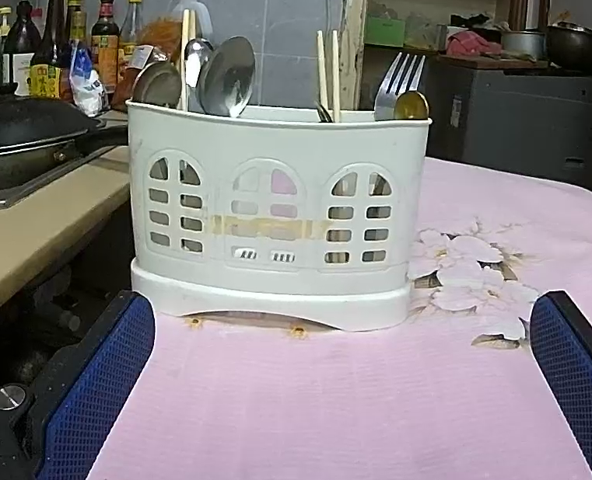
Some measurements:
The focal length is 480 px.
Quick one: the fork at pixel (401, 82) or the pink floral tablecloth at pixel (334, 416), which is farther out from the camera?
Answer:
My answer is the fork.
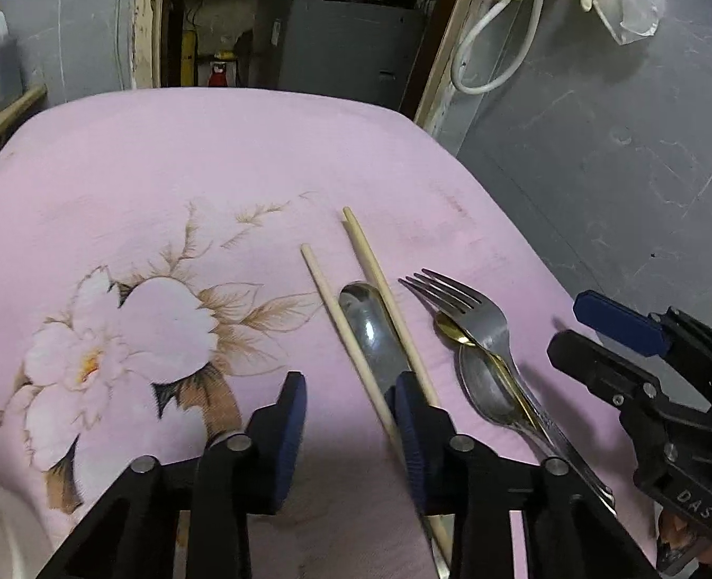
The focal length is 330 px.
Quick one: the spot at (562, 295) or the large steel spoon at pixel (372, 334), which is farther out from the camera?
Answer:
My answer is the spot at (562, 295).
